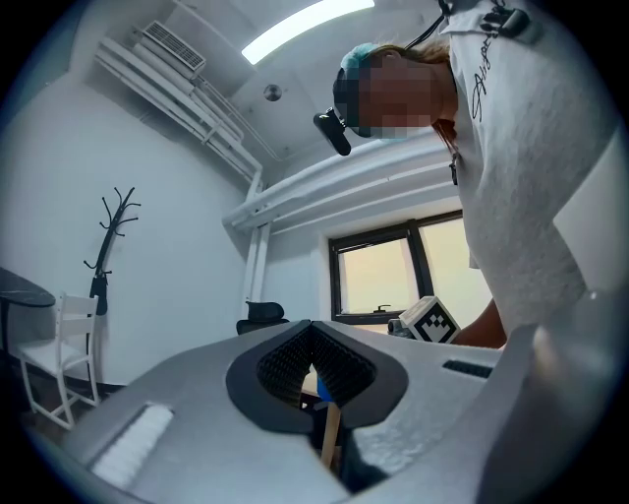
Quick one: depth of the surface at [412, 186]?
~1156 millimeters
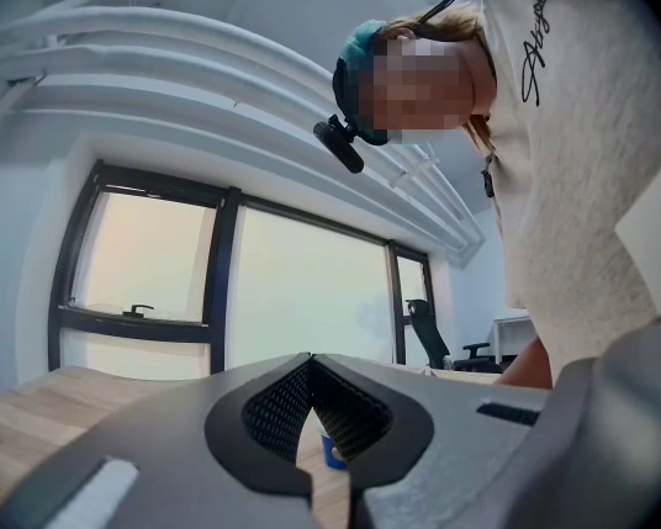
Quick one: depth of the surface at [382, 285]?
~1899 millimeters
